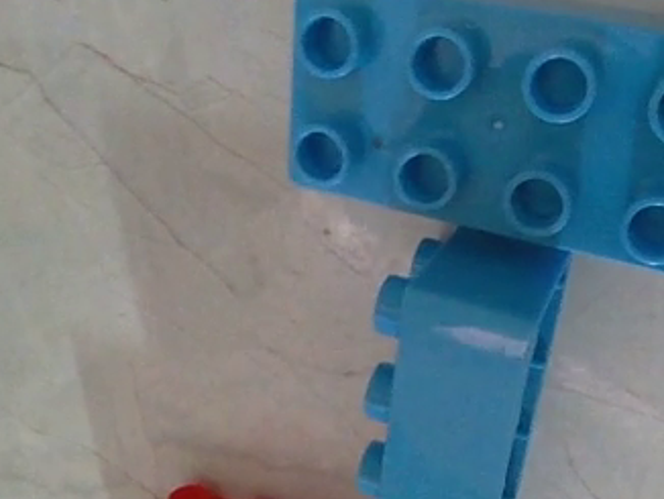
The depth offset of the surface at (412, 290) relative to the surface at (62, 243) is -69 millimeters.
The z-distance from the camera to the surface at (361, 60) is 110 millimeters.
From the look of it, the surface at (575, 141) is 103 millimeters from the camera.
